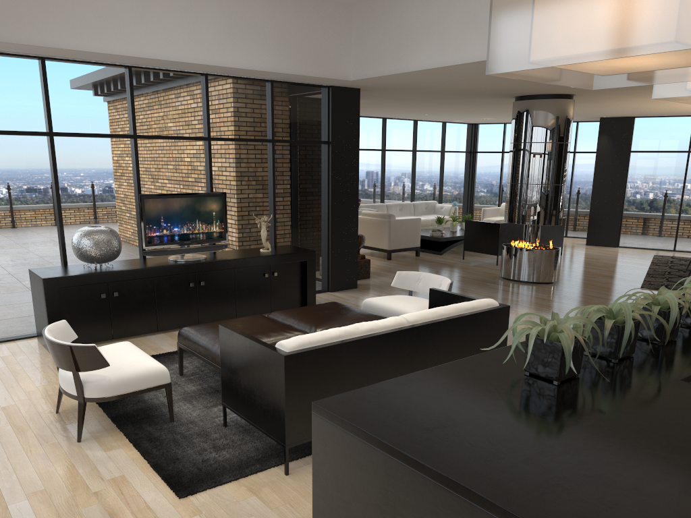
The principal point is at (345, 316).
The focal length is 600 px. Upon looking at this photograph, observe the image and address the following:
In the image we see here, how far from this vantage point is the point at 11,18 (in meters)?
4.98

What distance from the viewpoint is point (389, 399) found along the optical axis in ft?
6.28

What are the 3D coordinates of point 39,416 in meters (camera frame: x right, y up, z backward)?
(-2.21, -0.72, -4.30)

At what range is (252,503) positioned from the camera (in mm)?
3238

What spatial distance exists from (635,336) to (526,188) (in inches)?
274

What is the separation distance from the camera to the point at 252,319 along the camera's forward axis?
511cm

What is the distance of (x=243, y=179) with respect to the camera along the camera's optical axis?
7308mm

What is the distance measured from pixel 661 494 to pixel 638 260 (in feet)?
36.7

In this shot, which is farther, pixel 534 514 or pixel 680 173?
pixel 680 173

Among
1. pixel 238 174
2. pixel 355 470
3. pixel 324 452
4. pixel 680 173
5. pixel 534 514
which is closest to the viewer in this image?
pixel 534 514

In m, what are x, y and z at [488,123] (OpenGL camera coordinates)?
(3.62, 4.87, -15.09)

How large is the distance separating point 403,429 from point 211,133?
6.03 metres

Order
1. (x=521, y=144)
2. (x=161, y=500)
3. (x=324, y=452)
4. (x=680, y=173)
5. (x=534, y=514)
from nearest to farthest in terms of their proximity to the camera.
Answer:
(x=534, y=514) → (x=324, y=452) → (x=161, y=500) → (x=521, y=144) → (x=680, y=173)

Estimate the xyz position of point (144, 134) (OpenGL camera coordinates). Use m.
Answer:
(-2.18, 1.97, -6.47)

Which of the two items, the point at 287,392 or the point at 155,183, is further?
the point at 155,183

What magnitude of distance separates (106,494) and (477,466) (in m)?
2.53

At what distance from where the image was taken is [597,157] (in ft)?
42.2

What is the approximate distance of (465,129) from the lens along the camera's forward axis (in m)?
15.2

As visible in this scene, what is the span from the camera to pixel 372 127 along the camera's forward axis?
13.3 m

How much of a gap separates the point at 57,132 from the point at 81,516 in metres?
4.26

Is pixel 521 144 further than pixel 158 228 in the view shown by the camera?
Yes

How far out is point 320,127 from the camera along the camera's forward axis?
7830 mm

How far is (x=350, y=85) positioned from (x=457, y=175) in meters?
8.18
